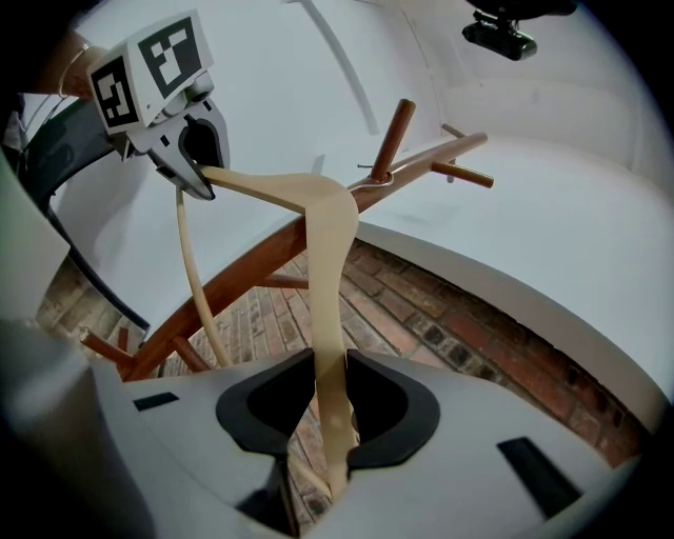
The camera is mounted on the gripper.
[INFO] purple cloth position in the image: Not found
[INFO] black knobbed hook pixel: Not found
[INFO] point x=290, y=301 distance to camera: 57.0 cm
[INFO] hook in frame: Yes
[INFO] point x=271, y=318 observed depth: 54.2 cm
